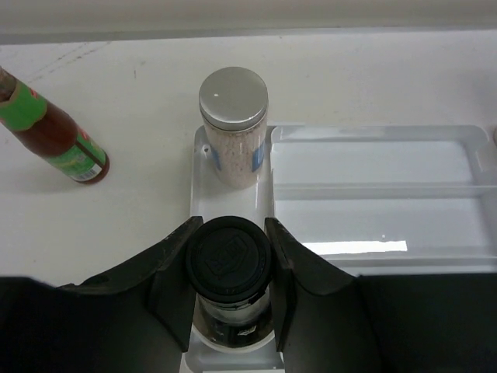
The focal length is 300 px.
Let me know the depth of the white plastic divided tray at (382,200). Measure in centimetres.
That's 37.4 cm.
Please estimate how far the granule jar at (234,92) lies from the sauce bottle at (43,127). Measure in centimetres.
~18.3 cm
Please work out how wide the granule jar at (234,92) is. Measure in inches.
2.1 in wide.
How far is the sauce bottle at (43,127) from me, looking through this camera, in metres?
Depth: 0.281 m.
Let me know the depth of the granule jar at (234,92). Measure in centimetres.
The depth is 25.1 cm.
